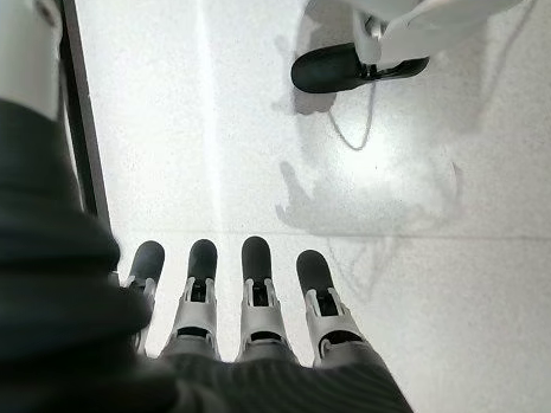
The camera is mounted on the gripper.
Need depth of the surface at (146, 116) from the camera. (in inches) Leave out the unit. 26.1
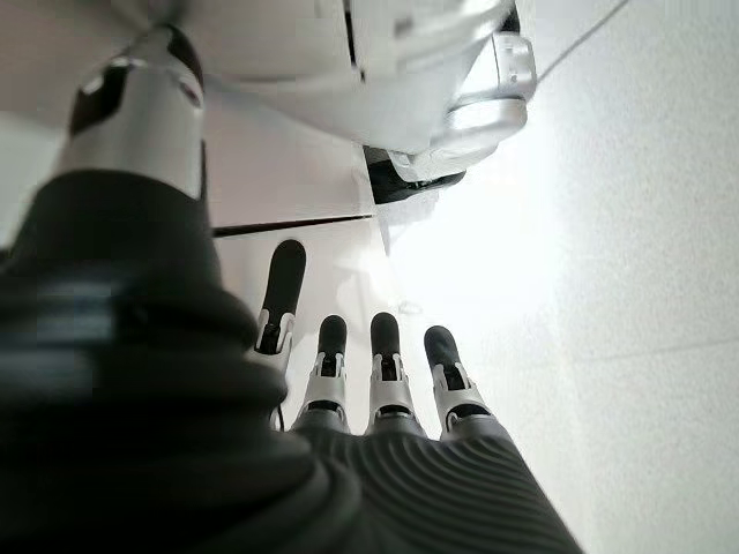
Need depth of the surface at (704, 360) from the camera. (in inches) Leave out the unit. 22.2
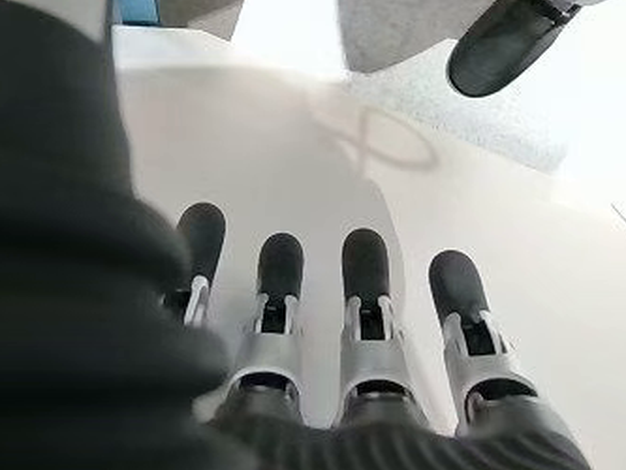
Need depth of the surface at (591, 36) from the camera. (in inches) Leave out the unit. 21.7
